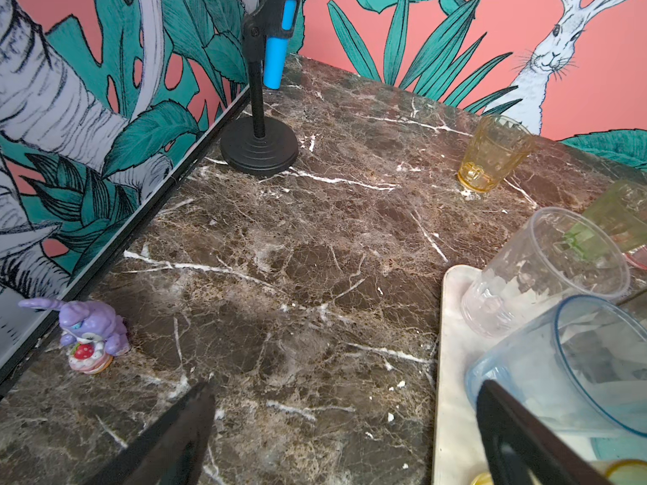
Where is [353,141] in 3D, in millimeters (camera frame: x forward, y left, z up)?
(483, -52, 163)

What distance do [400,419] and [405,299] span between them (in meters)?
0.118

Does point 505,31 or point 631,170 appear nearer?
point 505,31

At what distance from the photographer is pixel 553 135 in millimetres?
576

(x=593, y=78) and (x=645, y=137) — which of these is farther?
(x=645, y=137)

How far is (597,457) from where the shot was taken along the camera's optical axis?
267 millimetres

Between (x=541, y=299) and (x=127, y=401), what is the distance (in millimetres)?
366

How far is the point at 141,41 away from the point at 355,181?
30.3 centimetres

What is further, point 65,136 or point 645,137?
point 645,137

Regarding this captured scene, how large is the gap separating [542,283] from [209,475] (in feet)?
1.009

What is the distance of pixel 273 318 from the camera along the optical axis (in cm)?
31.1

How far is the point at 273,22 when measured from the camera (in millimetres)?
314

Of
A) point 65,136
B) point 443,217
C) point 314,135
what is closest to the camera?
point 65,136

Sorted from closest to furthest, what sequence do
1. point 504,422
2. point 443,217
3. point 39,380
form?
point 504,422, point 39,380, point 443,217

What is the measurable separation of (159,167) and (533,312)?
0.500 metres

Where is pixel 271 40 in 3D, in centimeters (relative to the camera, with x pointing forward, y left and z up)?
(33.3, 6.0, 22.2)

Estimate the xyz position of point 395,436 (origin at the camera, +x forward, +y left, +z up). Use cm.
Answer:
(26.6, -6.8, -16.9)

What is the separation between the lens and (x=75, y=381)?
26.5cm

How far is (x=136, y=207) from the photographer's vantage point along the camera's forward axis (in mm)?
419

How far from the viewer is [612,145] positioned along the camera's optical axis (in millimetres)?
554

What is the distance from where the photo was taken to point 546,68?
0.499 metres

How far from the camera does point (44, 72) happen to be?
0.839ft

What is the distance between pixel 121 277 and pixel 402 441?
32.2cm
